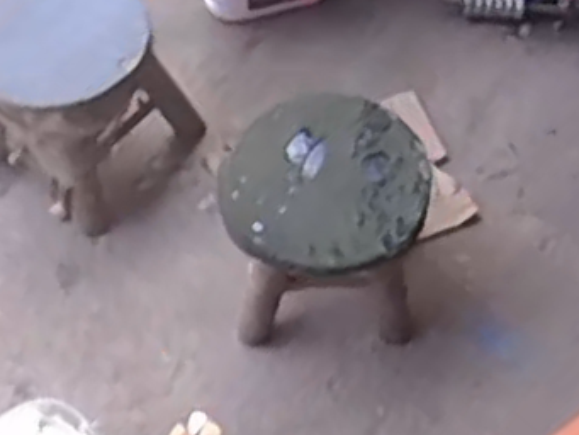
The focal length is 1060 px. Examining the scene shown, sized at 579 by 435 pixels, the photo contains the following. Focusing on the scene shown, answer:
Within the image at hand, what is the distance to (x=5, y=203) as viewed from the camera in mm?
1688

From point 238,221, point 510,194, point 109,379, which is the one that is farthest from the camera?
point 510,194

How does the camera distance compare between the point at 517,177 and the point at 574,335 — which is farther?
the point at 517,177

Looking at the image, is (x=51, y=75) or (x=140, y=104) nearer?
(x=51, y=75)

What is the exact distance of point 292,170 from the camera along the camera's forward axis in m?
1.395

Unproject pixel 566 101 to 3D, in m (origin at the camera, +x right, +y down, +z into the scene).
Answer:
(0.476, -0.200, 1.789)

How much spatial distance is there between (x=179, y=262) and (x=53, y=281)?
184 millimetres

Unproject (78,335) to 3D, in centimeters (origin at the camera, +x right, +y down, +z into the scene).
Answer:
(-29.2, 16.5, 152.9)

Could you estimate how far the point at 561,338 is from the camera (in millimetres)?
1554

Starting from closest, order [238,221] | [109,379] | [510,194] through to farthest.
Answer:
[238,221] < [109,379] < [510,194]

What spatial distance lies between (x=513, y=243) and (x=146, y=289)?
564mm

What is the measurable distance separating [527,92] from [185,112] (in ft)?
1.903

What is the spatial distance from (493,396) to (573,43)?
0.699m

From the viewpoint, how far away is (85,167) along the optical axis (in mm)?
1578

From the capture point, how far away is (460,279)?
5.287 feet

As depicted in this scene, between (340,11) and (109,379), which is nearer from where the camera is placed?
(109,379)

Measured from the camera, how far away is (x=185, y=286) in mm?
1607

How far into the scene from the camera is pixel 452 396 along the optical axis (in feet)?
5.010

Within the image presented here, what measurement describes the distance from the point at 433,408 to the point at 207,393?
1.054 ft

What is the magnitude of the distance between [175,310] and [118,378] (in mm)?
133

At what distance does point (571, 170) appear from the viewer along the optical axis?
1725 millimetres

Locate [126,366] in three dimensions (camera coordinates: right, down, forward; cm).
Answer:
(-22.5, 20.7, 151.6)

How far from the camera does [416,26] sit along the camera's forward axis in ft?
6.128
